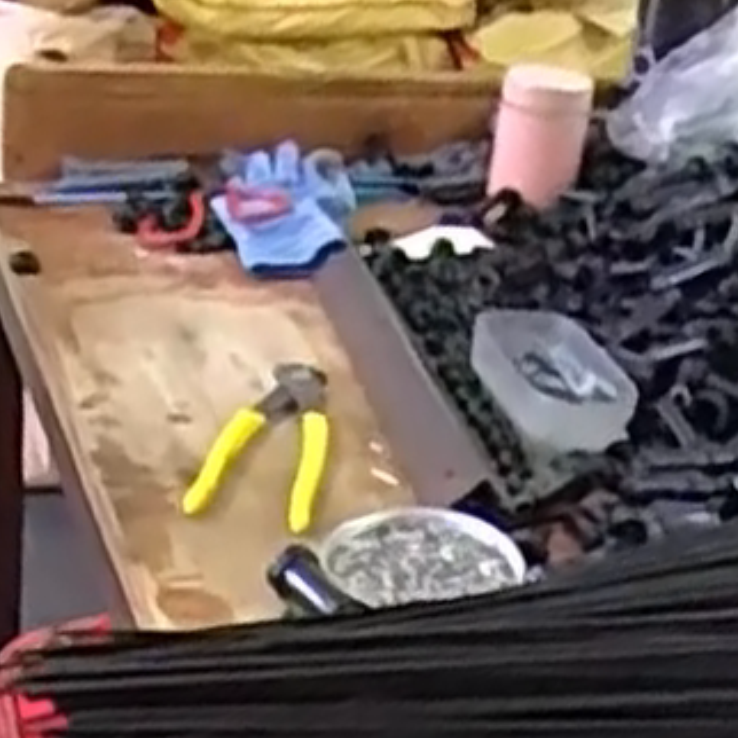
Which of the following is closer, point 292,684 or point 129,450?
point 292,684

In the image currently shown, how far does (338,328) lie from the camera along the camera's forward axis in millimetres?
995

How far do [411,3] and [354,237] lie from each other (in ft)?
3.669

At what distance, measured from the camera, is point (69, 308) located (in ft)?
3.310

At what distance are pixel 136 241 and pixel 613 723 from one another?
63.0cm

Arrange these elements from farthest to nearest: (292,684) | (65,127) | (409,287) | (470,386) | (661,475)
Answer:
(65,127) → (409,287) → (470,386) → (661,475) → (292,684)

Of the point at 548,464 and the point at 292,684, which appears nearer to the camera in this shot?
the point at 292,684

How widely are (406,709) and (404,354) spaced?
1.472 feet

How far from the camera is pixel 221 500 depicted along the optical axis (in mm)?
803

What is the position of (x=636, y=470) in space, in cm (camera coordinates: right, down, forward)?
(13.5, 5.1, 83.7)

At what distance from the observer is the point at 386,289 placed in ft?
3.387

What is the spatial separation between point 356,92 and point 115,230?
225 mm

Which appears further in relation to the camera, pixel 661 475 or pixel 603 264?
pixel 603 264

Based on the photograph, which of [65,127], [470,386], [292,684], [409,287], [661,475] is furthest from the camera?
[65,127]

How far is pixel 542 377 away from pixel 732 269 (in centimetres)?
12.8

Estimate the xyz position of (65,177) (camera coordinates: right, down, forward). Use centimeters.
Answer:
(-21.8, -13.7, 117.8)

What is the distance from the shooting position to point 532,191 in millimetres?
1157

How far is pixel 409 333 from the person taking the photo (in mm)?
988

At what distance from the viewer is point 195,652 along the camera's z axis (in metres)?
0.533

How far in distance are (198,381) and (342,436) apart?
10.4 cm

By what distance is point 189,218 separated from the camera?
109.8cm

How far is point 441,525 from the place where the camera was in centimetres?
77.8

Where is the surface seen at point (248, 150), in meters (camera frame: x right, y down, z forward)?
(-0.088, -0.160, 1.199)
